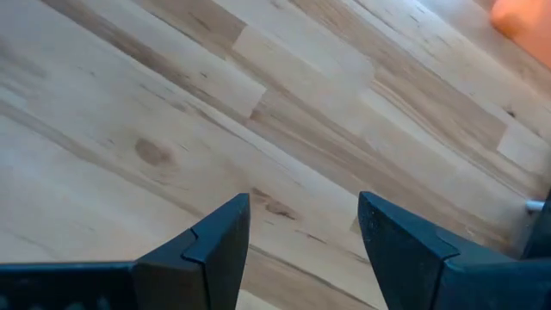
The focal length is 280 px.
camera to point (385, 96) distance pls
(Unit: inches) Close to 11.7 inches.
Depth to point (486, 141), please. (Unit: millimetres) Point (486, 141) sits about 320 millimetres away.
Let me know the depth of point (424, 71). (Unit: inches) 12.1 inches, roughly.
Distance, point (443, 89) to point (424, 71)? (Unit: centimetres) About 3.0 centimetres.
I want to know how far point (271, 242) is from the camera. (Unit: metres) Somewhere near 0.267 metres.
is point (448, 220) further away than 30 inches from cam No.
